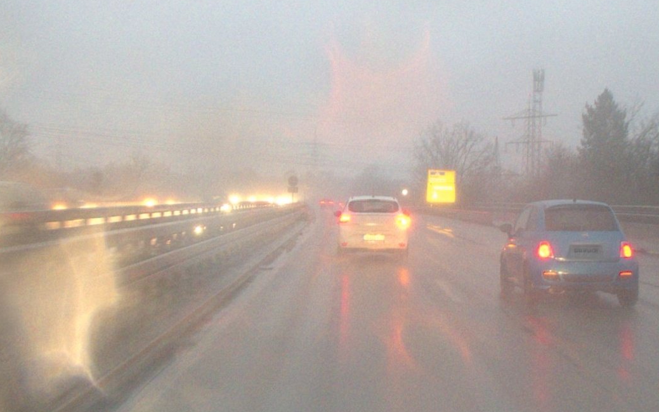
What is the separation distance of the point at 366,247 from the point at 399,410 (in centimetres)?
1602

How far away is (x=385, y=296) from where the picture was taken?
23415 millimetres

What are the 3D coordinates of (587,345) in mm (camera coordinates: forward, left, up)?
(13513, -3423, -1763)

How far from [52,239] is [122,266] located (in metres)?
2.70

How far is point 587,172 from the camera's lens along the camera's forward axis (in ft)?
44.9

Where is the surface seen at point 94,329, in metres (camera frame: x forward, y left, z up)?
(10.80, 2.45, -1.22)

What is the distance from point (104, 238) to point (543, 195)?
25.3 ft

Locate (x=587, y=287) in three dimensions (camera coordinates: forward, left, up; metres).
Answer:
(13.49, -3.43, -1.03)

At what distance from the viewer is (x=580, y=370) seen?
1346 centimetres

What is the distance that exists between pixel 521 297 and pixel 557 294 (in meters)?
0.47

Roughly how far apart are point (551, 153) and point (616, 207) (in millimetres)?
1109

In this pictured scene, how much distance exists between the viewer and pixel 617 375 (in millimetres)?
13429

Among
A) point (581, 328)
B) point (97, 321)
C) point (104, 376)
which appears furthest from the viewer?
point (581, 328)

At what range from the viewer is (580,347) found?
13.5m

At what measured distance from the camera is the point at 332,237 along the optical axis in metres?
23.3

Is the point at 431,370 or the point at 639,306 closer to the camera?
the point at 431,370

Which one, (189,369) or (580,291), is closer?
(189,369)

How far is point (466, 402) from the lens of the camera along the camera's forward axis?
7.73 m

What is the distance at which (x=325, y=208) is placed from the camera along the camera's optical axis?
23.5 m

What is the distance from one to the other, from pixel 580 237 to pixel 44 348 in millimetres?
7465

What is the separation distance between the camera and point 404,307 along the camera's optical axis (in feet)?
76.4

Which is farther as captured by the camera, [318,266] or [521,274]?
[318,266]

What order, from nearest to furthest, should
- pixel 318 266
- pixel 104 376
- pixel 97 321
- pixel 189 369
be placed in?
1. pixel 104 376
2. pixel 189 369
3. pixel 97 321
4. pixel 318 266
